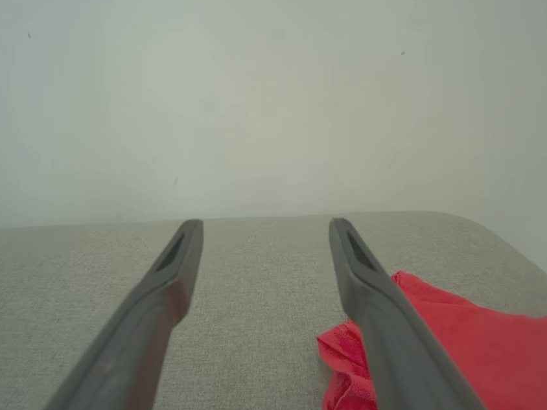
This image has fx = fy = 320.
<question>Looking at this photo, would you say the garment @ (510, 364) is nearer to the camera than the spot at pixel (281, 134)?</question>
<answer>Yep</answer>
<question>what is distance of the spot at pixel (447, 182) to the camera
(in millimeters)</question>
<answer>556 mm</answer>
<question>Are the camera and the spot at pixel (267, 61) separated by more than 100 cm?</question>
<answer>Nope</answer>
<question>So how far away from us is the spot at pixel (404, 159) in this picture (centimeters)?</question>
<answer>53.8 cm</answer>
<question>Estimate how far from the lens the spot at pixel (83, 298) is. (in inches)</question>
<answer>10.9 in</answer>
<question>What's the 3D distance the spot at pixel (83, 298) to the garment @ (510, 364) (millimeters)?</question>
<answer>320 mm</answer>
